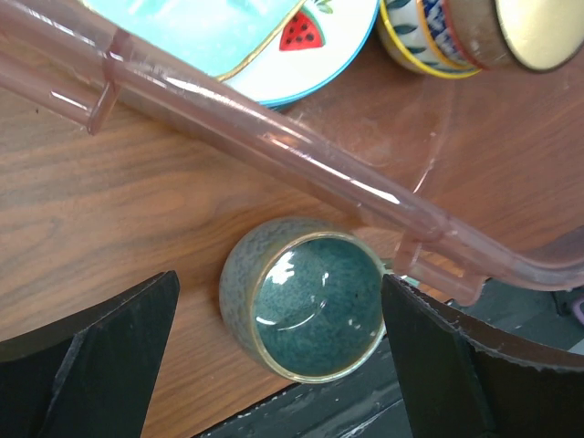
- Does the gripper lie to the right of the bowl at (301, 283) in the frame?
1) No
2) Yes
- 1
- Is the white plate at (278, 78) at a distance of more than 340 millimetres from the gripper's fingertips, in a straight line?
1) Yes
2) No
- 2
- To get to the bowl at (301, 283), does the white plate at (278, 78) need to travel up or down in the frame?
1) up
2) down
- 2
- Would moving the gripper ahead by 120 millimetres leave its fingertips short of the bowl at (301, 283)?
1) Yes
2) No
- 2
